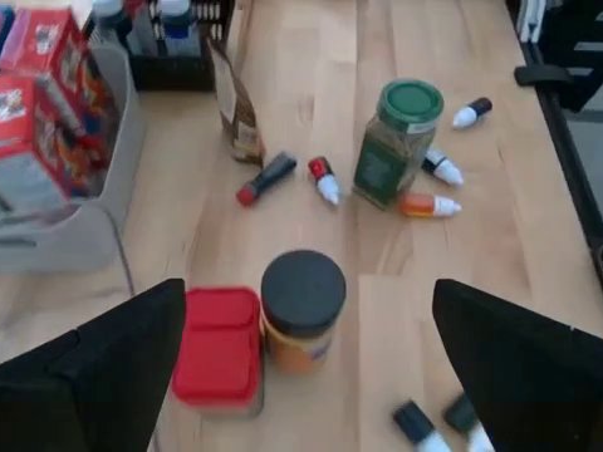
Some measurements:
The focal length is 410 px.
If you faced the camera, which of your ears, left or right, would be nearer to the seasoning jar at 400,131? Left.
To decrease the gap between the brown packet at 238,113 and the seasoning jar by moving only the brown packet at 238,113, do I sweep it right or left in the image? Right.
